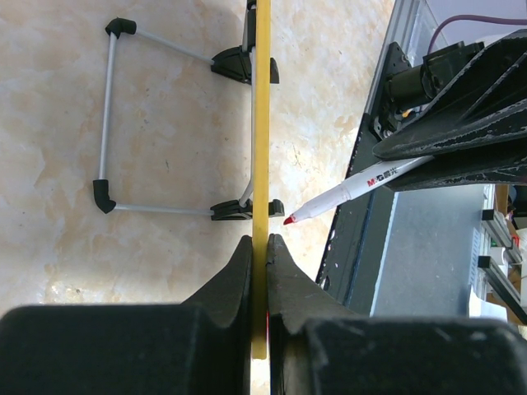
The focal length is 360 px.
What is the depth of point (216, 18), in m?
0.36
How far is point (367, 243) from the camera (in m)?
0.51
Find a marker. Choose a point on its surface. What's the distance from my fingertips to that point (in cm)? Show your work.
Where the fingertips would meet: at (261, 244), depth ≈ 14.9 cm
Marker: at (383, 172), depth ≈ 16.4 cm
Ahead = object depth - fingertip depth = 16.4 - 14.9 = 1.5 cm
Right of the fingertips ≈ 5.6 cm
Down from the fingertips ≈ -3.1 cm
Straight-line distance = sqrt(ahead^2 + right^2 + down^2) = sqrt(1.5^2 + 5.6^2 + (-3.1)^2) = 6.6 cm
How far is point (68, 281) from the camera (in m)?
0.25
